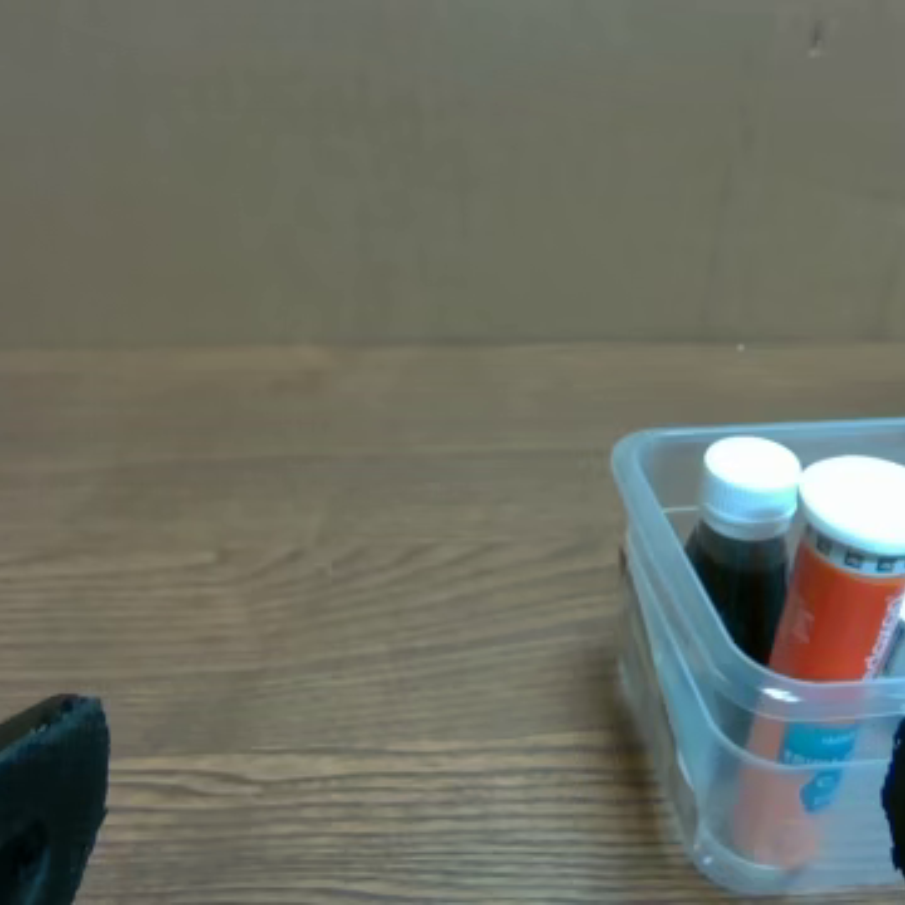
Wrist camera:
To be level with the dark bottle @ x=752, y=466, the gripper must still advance 15 cm.
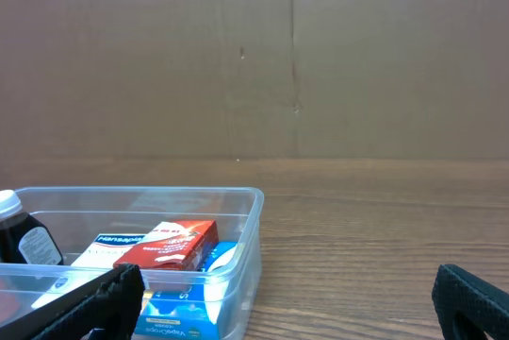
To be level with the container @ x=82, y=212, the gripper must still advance 25 cm.
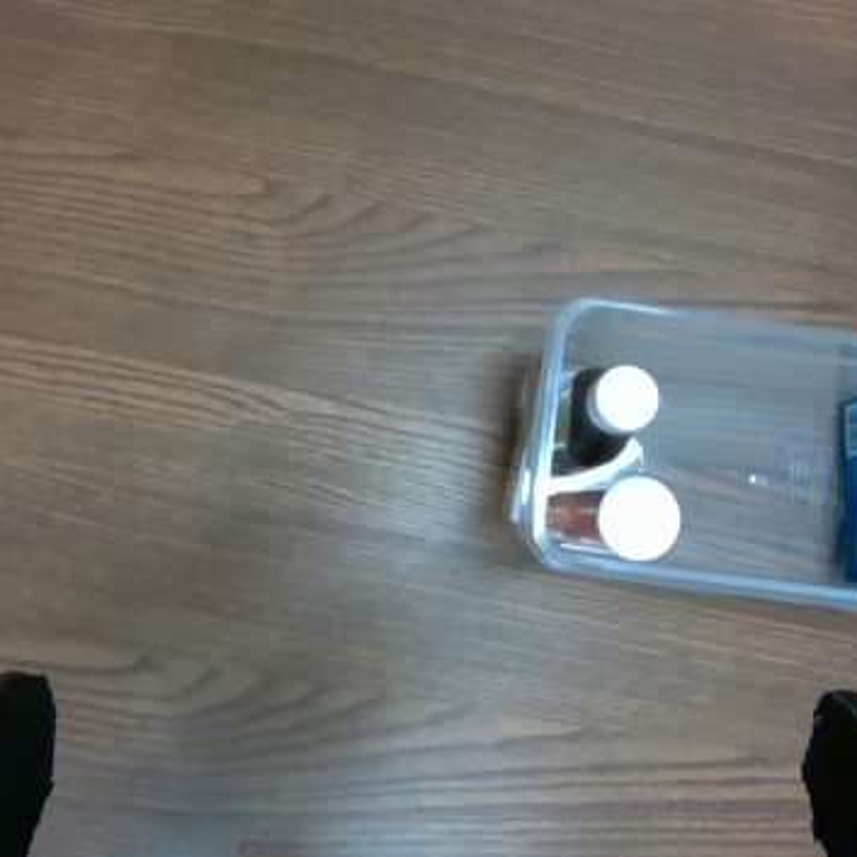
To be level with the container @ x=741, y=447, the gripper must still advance 36 cm.
